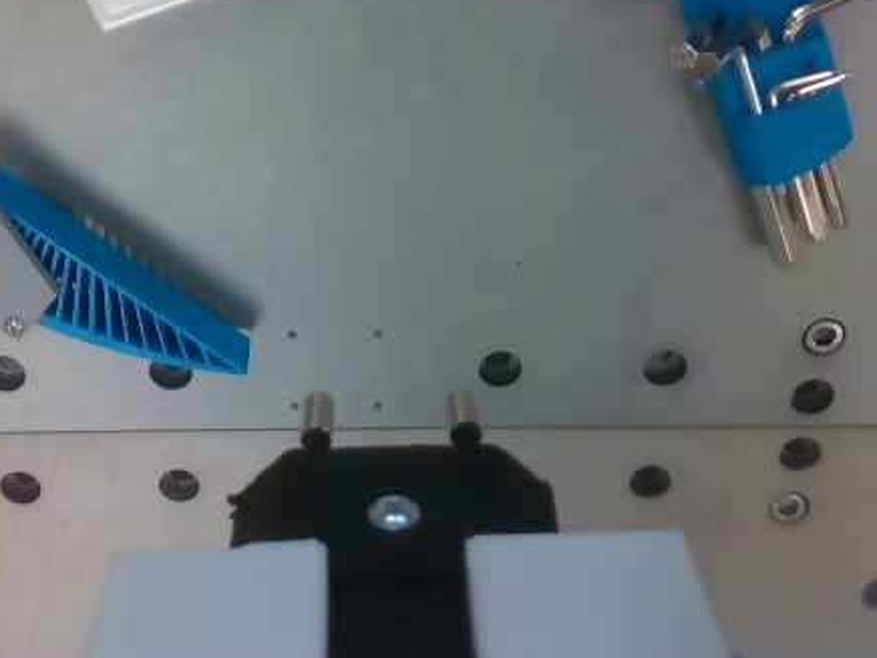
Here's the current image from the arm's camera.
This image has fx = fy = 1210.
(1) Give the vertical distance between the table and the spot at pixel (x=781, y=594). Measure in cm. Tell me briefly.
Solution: Its height is 0.0cm.
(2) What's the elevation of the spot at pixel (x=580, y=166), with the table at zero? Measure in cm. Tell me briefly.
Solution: Its height is 0.0cm.
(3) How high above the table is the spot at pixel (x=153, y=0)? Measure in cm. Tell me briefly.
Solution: It's 5.0cm up.
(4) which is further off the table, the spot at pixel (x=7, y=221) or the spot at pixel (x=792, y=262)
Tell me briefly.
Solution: The spot at pixel (x=7, y=221) is higher.
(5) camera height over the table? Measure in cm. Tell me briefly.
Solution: It's 43.5cm up.
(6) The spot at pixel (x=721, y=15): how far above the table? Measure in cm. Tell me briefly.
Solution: It's 2.1cm up.
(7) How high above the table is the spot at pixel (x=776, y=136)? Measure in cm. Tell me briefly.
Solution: It's 2.5cm up.
